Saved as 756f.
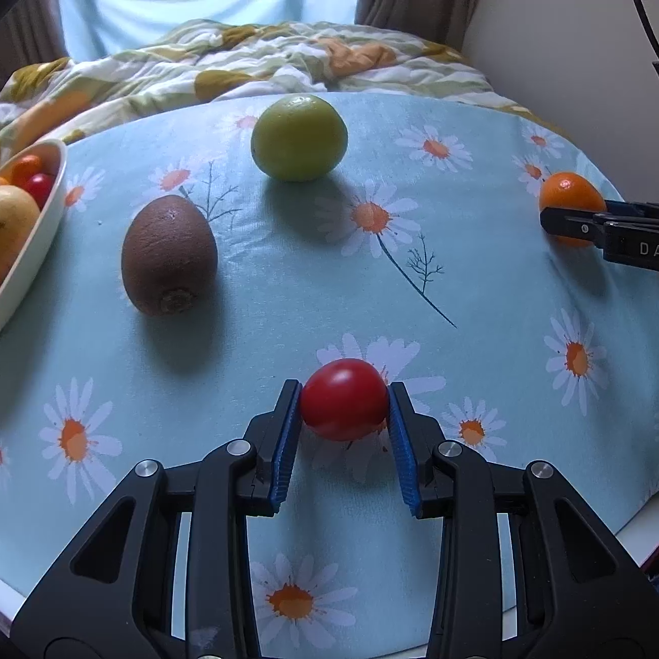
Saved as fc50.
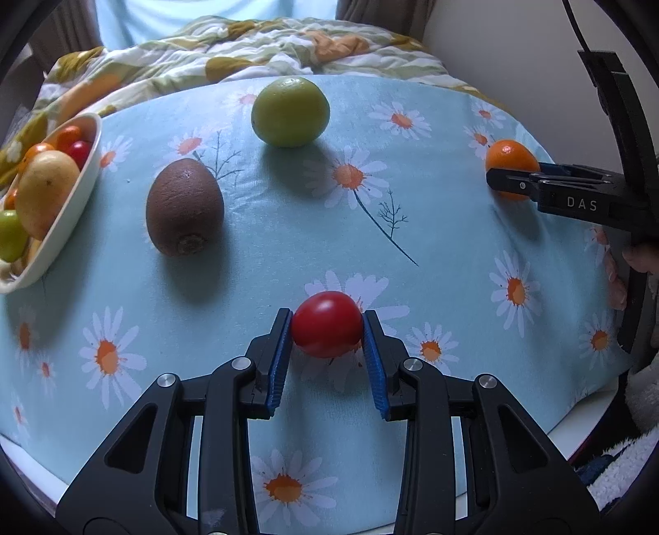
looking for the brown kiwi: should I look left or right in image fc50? left
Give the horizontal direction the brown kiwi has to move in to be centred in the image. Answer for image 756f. right
